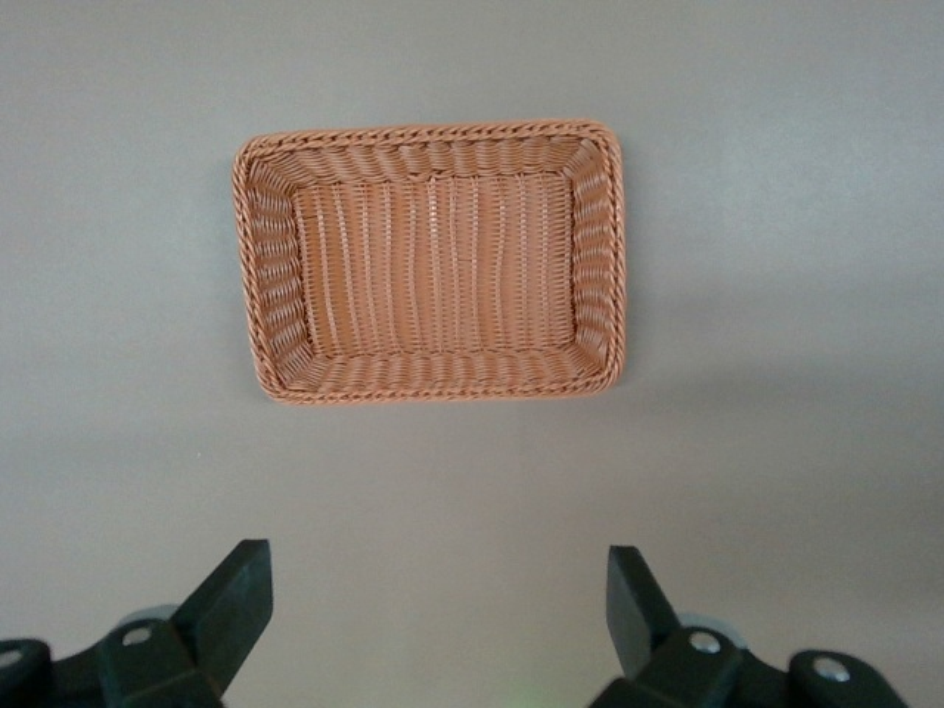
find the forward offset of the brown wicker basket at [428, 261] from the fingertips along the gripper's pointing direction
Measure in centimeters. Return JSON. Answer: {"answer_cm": 41.9}
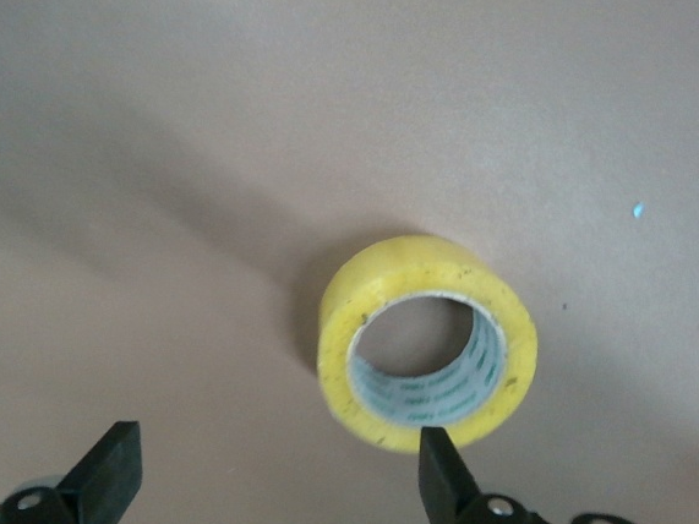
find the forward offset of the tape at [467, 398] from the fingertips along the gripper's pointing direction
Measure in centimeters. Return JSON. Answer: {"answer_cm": 9.0}
